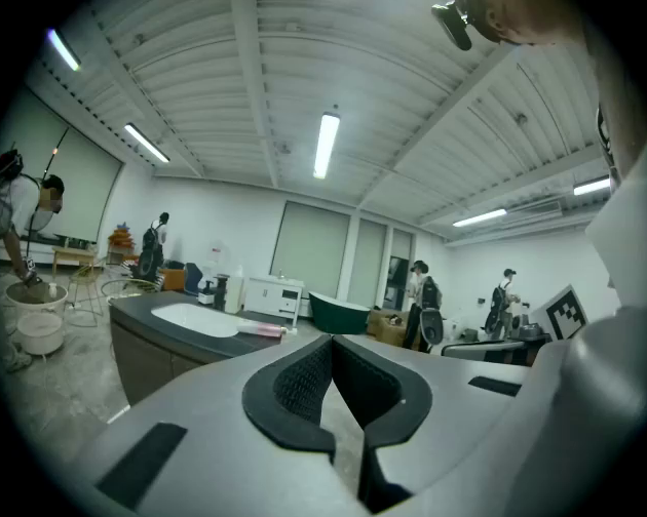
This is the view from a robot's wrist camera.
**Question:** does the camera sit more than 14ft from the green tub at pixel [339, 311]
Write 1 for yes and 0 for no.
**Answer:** 0

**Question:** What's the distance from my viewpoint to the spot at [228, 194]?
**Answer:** It's roughly 11ft from the lens.

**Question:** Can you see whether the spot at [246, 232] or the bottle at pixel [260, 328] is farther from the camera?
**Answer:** That would be the spot at [246, 232].

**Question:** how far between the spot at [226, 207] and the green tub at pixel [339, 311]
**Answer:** 11ft or so.

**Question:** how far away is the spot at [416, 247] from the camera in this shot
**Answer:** 13ft, roughly.

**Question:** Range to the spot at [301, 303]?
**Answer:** Its depth is about 11ft.

